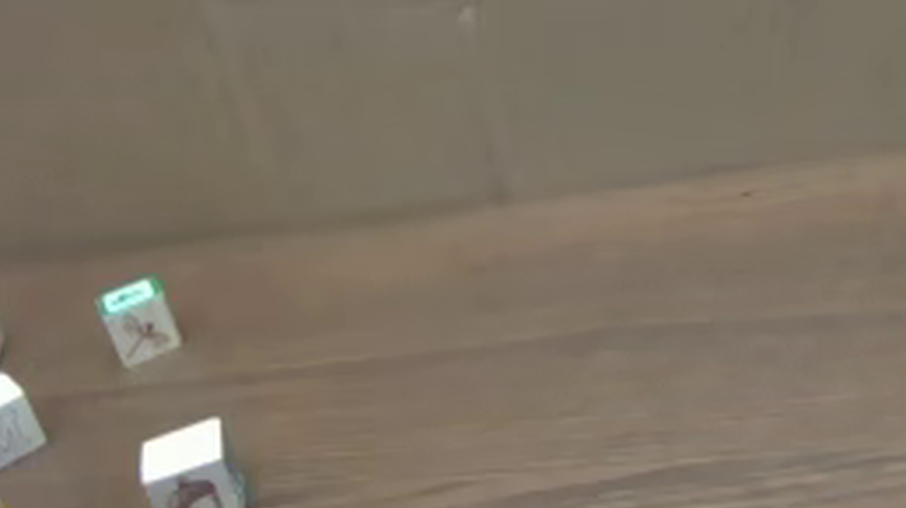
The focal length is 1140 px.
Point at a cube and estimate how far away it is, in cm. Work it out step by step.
Position in the image: (197, 492)
Opposite edges: (147, 497), (233, 466)
Span in pixels = sqrt((233 - 147)**2 + (497 - 466)**2) = 91 px
Real span ~ 3.3 cm
Depth = focal length * real span / span in pixels = 1140 * 3.3 / 91 = 41.3 cm
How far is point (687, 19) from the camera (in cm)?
59.5
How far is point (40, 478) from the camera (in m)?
0.484
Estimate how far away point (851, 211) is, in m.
0.556
